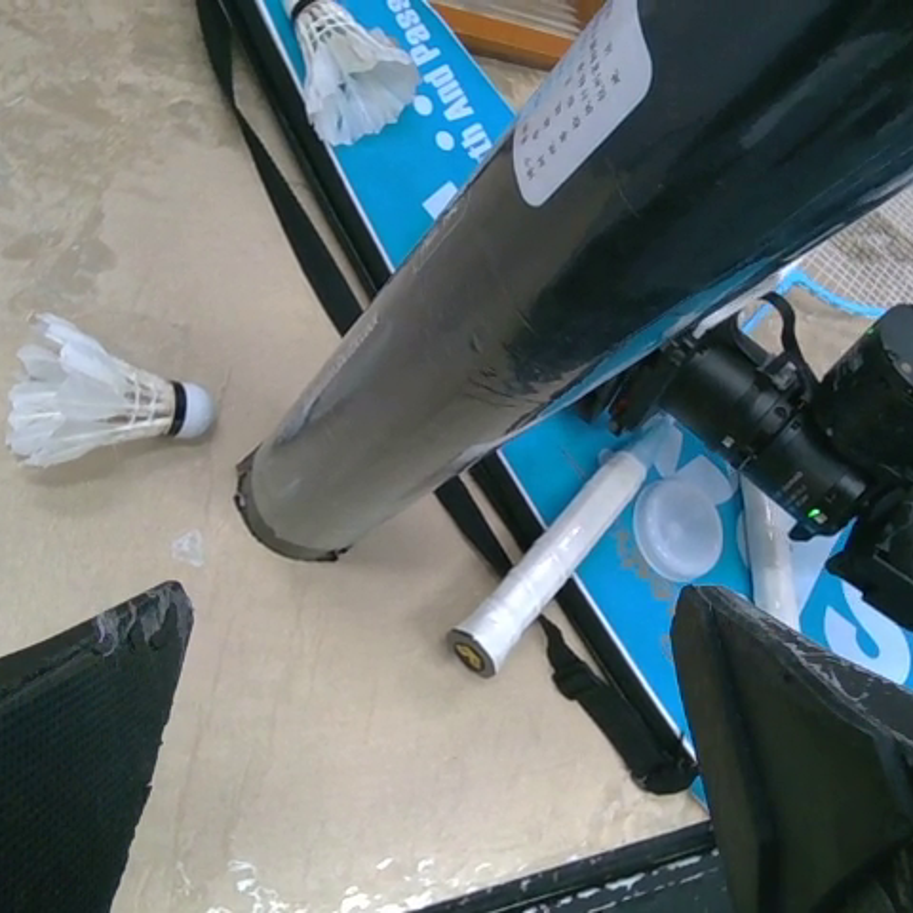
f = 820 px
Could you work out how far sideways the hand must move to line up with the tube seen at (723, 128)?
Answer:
1.9 inches to the right
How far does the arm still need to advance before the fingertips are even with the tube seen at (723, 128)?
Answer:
Roughly 2.1 inches
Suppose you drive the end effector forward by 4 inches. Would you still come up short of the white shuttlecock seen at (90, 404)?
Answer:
Yes
